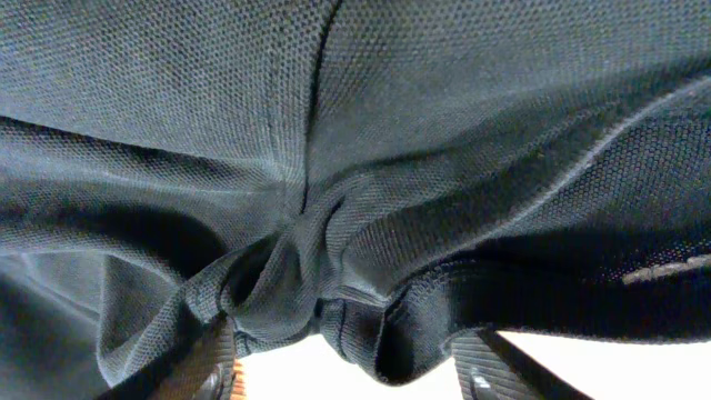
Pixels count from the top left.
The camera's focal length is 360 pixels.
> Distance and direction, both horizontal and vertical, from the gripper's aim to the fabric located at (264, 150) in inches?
Slide 0.8 inches left and 1.8 inches up.
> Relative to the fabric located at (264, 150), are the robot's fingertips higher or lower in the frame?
In the frame, the robot's fingertips appear lower than the fabric located at (264, 150).
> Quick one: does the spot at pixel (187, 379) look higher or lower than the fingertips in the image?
The spot at pixel (187, 379) is lower in the image.
